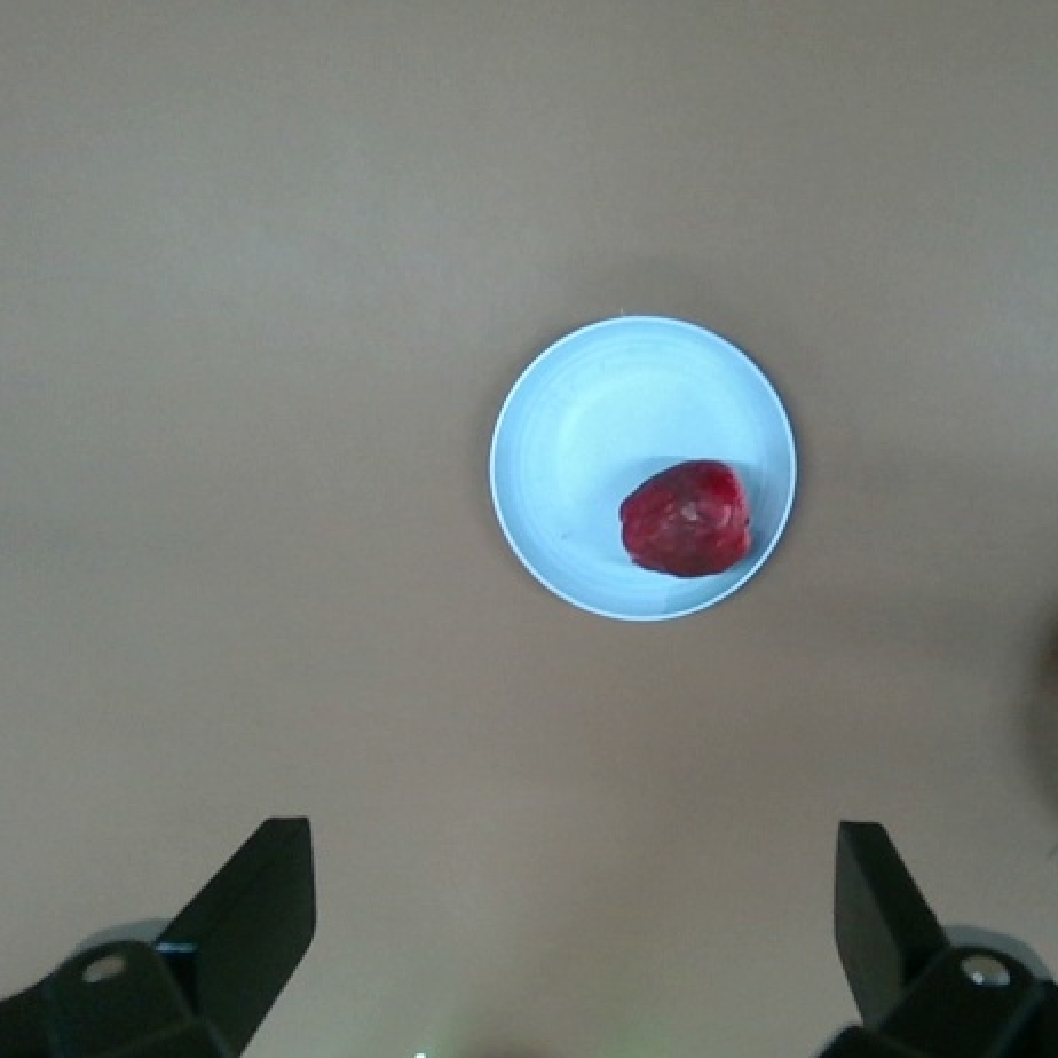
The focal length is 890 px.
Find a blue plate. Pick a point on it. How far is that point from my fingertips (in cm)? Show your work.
Where the fingertips would meet: pixel (574, 874), depth ≈ 16.4 cm
Blue plate: pixel (630, 397), depth ≈ 58.8 cm
Forward = object depth - fingertip depth = 58.8 - 16.4 = 42.4 cm
Right of the fingertips ≈ 1.1 cm
Down from the fingertips ≈ -15.6 cm
Total distance = √(forward² + right² + down²) = √(42.4² + 1.1² + (-15.6)²) = 45.2 cm
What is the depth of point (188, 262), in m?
0.585
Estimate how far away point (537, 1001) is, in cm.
69.1
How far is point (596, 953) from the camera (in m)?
0.680
